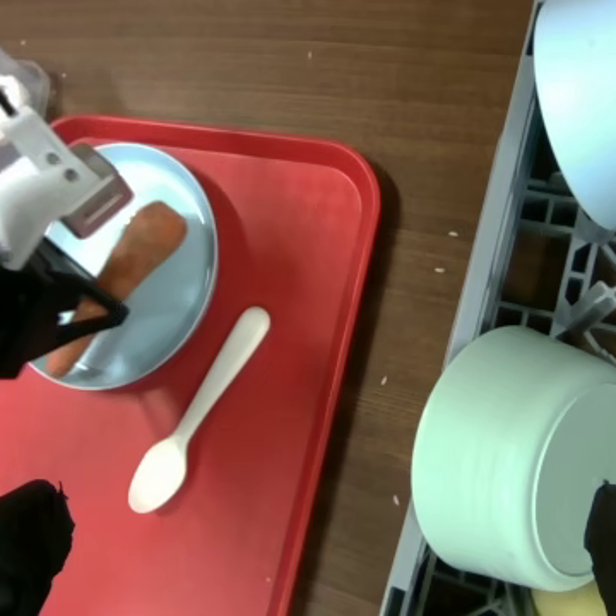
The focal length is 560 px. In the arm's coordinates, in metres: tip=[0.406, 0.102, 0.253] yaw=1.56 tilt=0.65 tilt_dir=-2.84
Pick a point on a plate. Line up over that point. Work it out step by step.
Plate: at (130, 349)
Spot straight below the gripper: (421, 440)
Gap right in the image ≈ -0.201 m
Gap up in the image ≈ 0.059 m
Image right, in the arm's axes = (cos(yaw), sin(yaw)) = (cos(1.56), sin(1.56)) = (0.011, 1.000)
Image up, in the arm's axes = (-sin(yaw), cos(yaw)) = (-1.000, 0.011)
Move = gap right * image right + gap up * image up = -0.201 * (0.011, 1.000) + 0.059 * (-1.000, 0.011) = (-0.061, -0.200) m
Goal = tip + move = (0.406, 0.102) + (-0.061, -0.200) = (0.345, -0.098) m
Length of the move = sqrt((-0.061)^2 + (-0.200)^2) = 0.209 m
Lined up to begin with (within 0.02 m)? 0.209 >= 0.02, so no
